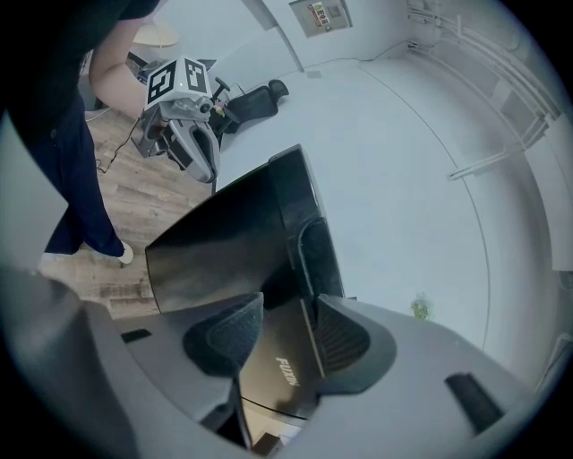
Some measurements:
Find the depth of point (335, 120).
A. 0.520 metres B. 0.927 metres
B. 0.927 metres
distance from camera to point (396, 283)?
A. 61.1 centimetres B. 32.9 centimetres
A. 61.1 centimetres
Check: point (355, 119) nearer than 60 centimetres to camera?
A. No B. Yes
A. No
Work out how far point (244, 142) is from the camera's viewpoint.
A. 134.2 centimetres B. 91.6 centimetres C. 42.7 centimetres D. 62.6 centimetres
A. 134.2 centimetres
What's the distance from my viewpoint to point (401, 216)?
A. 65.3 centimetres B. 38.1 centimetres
A. 65.3 centimetres
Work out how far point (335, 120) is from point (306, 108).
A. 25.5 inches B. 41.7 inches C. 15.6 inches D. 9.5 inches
C. 15.6 inches
